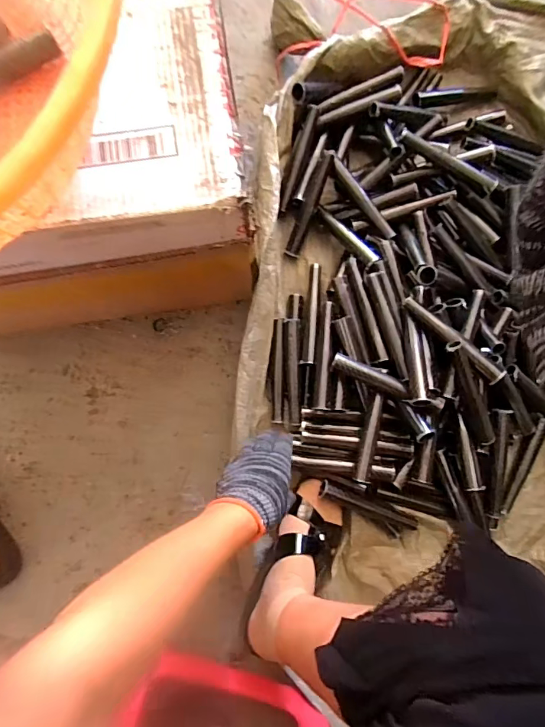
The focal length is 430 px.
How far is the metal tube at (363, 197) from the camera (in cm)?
61.1
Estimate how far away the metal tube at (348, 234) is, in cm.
62.0
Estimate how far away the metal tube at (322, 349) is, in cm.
59.5
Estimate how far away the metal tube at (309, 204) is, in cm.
63.2
